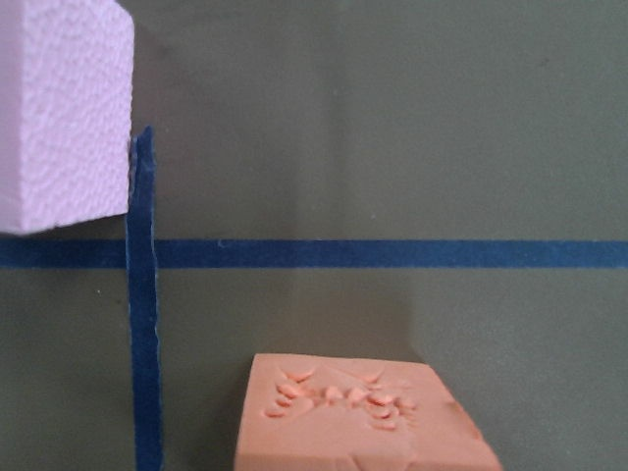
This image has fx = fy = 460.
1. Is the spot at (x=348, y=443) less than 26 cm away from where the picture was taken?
Yes
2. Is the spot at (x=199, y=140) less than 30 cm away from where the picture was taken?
Yes
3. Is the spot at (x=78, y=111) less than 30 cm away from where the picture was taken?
Yes
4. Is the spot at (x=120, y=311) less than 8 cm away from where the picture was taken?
No
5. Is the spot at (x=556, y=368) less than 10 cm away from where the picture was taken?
No
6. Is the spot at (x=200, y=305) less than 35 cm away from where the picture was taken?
Yes
